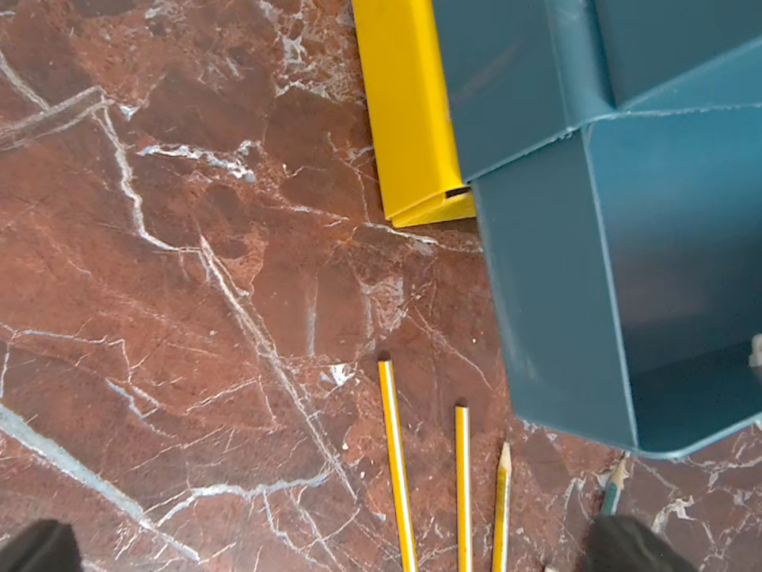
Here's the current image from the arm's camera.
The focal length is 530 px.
- Distance between end-effector fingertips and the yellow drawer @ (x=389, y=59), in centimetres? Answer in a sentence.
- The gap from the gripper tips to the yellow drawer @ (x=389, y=59) is around 20.3 cm.
